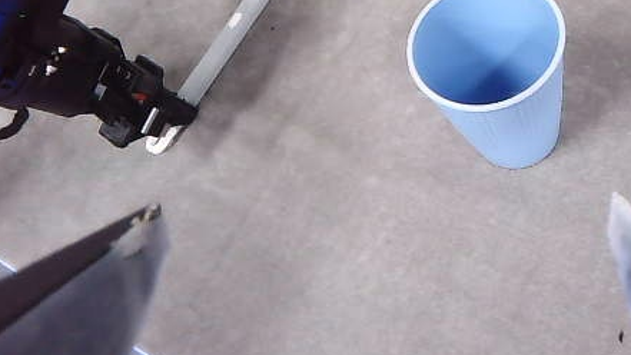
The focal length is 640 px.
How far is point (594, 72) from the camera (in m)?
0.420
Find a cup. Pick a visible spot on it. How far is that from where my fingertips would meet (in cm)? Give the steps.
Where the fingertips would meet: at (394, 222), depth ≈ 13.4 cm
Cup: at (487, 42), depth ≈ 39.1 cm
Forward = object depth − fingertip depth = 39.1 − 13.4 = 25.7 cm
Right of the fingertips ≈ 5.6 cm
Down from the fingertips ≈ -6.0 cm
Total distance = √(forward² + right² + down²) = √(25.7² + 5.6² + (-6.0)²) = 27.0 cm
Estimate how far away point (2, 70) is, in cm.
37.1
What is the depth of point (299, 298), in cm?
41.0
